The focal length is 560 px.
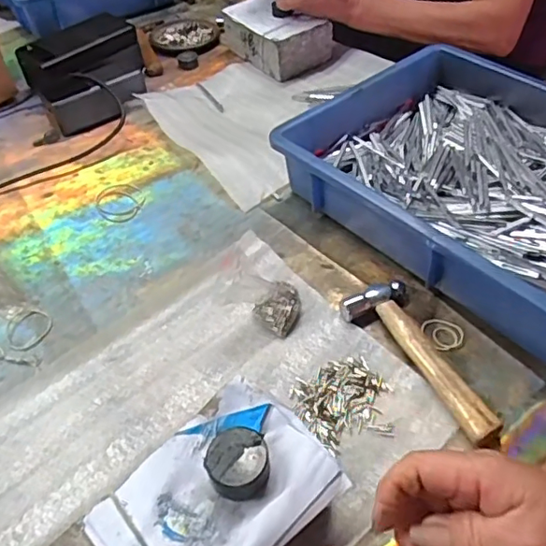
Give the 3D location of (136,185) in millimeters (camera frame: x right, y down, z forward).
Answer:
(-154, -100, 635)

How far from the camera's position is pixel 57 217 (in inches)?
23.82

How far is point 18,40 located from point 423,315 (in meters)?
0.818

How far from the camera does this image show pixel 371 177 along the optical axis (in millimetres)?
572

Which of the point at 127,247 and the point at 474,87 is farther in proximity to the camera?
the point at 474,87

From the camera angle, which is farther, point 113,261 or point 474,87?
point 474,87

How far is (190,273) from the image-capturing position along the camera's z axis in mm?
541

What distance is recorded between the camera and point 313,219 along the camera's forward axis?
585 mm

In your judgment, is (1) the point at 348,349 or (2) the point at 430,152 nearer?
(1) the point at 348,349

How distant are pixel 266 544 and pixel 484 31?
0.683 metres

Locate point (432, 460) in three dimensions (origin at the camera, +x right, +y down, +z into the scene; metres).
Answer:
(0.082, 0.095, 0.294)

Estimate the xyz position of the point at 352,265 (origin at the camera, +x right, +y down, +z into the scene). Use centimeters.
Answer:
(7.7, -0.9, 53.9)

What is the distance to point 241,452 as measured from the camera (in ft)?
1.174

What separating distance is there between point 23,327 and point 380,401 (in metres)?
0.315

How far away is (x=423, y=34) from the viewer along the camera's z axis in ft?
2.447

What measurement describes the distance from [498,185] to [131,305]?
37.1cm

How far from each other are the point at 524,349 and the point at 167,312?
0.302 metres

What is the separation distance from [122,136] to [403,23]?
1.350 feet

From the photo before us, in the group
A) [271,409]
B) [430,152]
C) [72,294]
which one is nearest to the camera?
[271,409]

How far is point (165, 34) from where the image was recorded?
2.843 ft

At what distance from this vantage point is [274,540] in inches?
13.65

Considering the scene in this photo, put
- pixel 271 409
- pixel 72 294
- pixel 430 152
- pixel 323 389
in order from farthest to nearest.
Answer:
1. pixel 430 152
2. pixel 72 294
3. pixel 323 389
4. pixel 271 409

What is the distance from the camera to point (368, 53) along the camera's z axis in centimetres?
76.8
